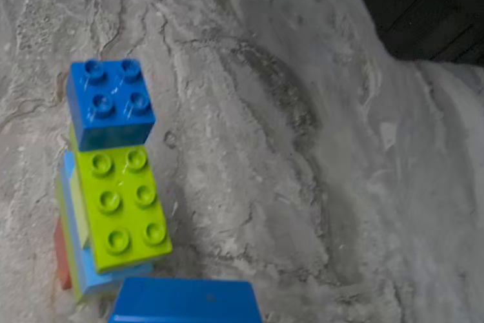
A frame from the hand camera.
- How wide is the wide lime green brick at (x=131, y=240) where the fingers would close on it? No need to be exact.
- 0.03 m
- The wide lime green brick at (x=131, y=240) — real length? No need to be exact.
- 0.05 m
